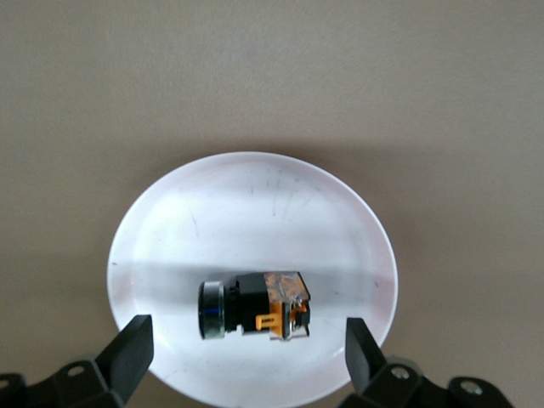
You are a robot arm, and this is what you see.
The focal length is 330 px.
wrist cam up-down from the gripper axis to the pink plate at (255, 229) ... up: 4 centimetres
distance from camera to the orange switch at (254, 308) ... 19 centimetres
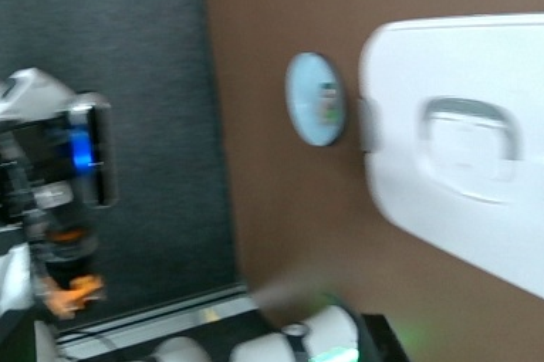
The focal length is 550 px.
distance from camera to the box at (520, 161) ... 46 centimetres
